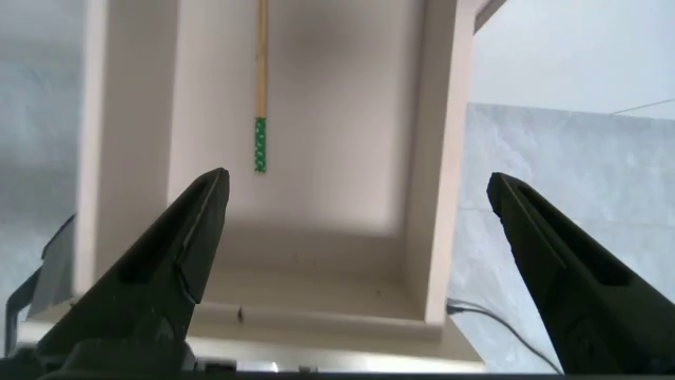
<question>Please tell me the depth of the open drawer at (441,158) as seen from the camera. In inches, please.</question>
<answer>12.3 in.</answer>
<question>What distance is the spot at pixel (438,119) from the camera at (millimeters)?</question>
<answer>336 mm.</answer>
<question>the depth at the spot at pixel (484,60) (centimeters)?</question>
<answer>47.0 cm.</answer>
